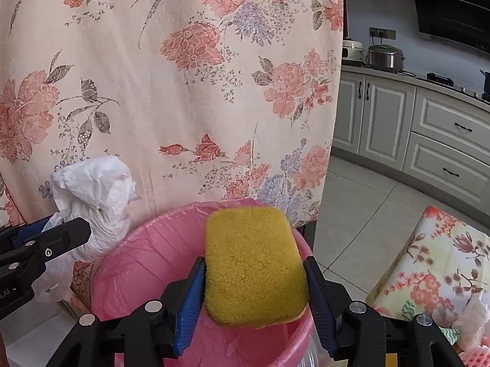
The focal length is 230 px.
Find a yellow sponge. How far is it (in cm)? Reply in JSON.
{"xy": [256, 282], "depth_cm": 10.3}
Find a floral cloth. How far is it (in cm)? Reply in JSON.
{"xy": [199, 71], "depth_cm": 26.2}
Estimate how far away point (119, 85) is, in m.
0.22
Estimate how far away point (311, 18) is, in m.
0.34
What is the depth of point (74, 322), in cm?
24.3
